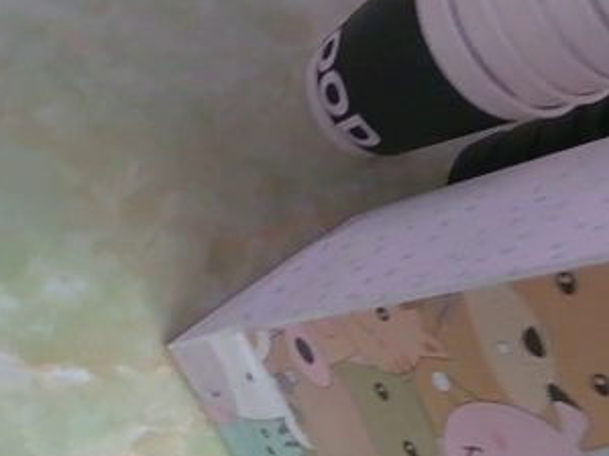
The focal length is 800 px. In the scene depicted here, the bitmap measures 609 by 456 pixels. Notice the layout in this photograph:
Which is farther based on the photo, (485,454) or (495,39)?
(495,39)

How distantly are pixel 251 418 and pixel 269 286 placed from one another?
4.9 centimetres

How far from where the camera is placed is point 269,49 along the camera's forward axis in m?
0.37

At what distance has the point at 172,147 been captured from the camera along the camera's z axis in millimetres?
335

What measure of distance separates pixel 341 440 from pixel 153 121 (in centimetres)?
15.4

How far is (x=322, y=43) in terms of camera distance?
1.228 feet

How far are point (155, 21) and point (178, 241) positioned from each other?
3.68 inches

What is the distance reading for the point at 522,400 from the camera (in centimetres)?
17.8

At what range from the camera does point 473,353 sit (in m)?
0.19

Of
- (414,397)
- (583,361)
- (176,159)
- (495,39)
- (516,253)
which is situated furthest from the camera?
(176,159)

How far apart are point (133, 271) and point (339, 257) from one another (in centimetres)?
8.1

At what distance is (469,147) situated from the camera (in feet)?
1.38

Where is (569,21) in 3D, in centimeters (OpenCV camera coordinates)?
(8.6, -6.7, 25.0)

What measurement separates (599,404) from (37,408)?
0.20 m

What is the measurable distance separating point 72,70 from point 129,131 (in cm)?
3.1

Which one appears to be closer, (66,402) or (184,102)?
(66,402)

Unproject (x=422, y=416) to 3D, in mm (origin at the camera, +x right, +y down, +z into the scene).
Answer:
(32, 50, 212)

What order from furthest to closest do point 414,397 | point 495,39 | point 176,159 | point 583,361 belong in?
point 176,159
point 495,39
point 414,397
point 583,361

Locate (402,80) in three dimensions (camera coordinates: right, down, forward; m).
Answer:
(0.040, -0.059, 0.317)

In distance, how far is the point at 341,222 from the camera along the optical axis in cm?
37.3

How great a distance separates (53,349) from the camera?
294 millimetres

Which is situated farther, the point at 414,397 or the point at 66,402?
the point at 66,402

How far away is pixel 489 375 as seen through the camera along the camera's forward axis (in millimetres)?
184
